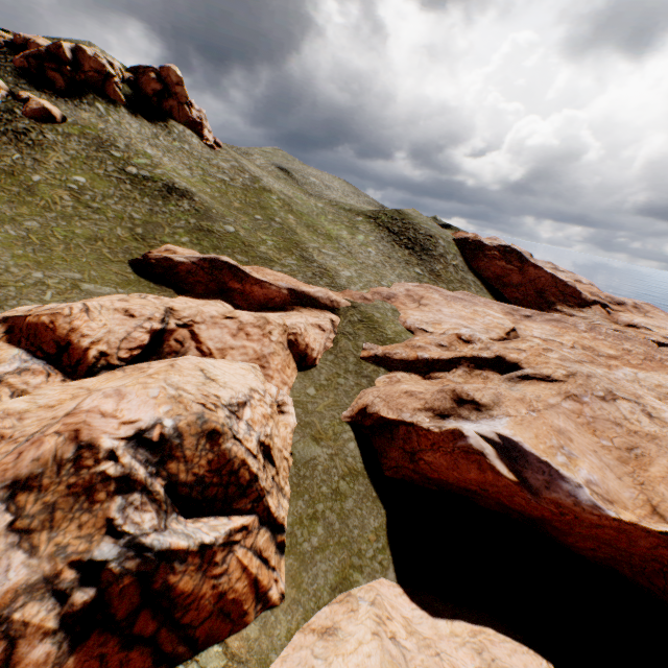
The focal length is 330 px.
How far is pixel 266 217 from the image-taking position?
43.4m

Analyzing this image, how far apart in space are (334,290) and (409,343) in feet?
32.4

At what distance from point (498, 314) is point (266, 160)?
65.4 metres

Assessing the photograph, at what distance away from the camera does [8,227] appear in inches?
969

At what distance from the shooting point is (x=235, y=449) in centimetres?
1392

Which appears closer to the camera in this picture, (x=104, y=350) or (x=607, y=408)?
(x=104, y=350)

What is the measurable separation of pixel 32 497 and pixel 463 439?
17.4 metres

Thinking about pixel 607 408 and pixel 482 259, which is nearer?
pixel 607 408

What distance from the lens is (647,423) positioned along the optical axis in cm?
2347

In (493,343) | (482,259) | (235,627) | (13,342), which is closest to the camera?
(235,627)

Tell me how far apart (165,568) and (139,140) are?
50398 mm

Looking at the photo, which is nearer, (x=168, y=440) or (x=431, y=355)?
(x=168, y=440)

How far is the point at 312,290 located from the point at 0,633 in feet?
86.4

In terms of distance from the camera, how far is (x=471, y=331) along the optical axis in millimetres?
30922

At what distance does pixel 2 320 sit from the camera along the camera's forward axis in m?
18.4

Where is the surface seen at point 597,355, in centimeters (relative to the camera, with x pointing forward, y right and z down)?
(3716, 2932, 238)

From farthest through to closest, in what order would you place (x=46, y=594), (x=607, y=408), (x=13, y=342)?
(x=607, y=408) > (x=13, y=342) > (x=46, y=594)

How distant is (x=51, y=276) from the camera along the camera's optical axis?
22.9 m

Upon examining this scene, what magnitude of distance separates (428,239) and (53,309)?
162ft

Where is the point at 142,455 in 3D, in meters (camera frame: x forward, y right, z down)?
(11.70, -6.71, 4.26)

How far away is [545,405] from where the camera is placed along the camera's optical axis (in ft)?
70.6

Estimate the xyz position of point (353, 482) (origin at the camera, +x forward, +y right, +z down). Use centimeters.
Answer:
(1941, 112, 864)

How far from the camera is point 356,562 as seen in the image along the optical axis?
16.2 m
